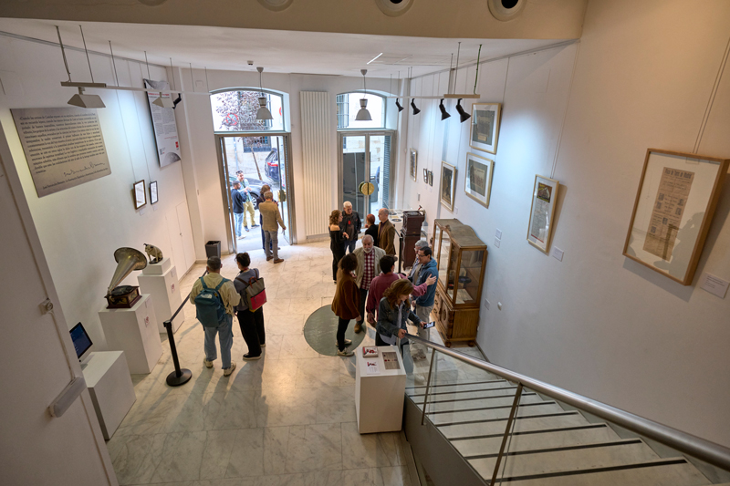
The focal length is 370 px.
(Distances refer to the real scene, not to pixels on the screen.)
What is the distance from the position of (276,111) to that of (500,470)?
8.42 metres

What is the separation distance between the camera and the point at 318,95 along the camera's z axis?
8570 millimetres

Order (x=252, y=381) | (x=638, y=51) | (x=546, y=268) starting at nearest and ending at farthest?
(x=638, y=51) → (x=546, y=268) → (x=252, y=381)

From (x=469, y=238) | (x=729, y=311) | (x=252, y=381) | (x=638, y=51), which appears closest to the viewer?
(x=729, y=311)

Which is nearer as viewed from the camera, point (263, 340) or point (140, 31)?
point (140, 31)

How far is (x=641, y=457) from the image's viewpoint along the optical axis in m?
1.76

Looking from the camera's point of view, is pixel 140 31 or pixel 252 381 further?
pixel 252 381

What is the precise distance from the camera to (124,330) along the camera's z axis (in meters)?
4.66

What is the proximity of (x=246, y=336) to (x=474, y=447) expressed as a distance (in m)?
3.39

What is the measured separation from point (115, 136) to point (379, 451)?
5468mm

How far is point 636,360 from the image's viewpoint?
9.44 ft

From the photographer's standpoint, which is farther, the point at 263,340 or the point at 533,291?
the point at 263,340

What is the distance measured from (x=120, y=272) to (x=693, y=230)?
5.99 m

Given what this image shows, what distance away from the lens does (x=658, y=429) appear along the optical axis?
1353mm

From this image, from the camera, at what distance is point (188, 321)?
6.13 m

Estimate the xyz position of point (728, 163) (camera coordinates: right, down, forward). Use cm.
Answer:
(214, -47, 218)

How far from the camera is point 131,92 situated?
5.87m

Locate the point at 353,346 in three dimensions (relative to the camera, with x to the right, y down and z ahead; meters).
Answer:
(-0.17, 1.53, 5.50)

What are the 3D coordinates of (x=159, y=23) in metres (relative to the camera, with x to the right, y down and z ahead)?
(-1.62, -1.73, 2.91)

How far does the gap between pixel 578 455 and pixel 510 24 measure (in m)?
3.35

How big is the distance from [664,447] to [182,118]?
28.1 feet

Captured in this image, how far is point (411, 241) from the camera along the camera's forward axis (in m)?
7.98

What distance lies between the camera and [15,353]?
6.53 ft
